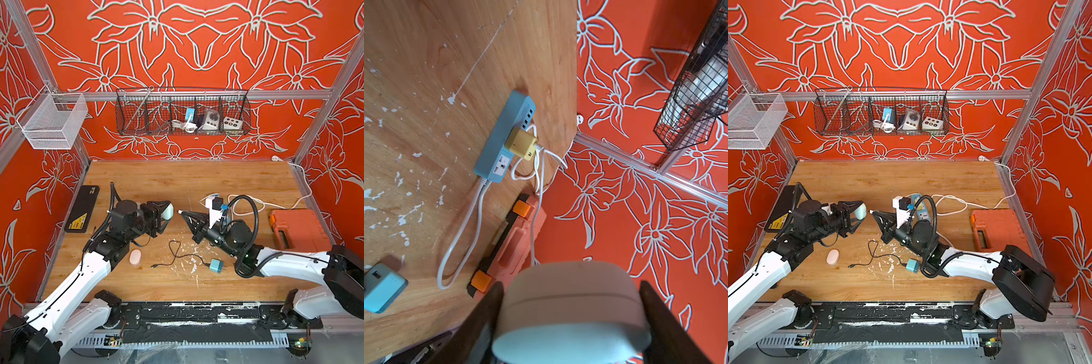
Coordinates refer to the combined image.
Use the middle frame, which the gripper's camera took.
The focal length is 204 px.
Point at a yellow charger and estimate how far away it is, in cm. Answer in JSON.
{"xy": [521, 143], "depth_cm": 34.9}
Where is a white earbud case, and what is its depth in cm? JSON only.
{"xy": [572, 302], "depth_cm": 6.8}
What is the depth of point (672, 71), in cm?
52.2
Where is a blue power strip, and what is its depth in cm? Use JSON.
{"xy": [501, 142], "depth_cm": 35.5}
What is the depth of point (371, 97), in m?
0.18
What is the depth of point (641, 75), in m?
0.57
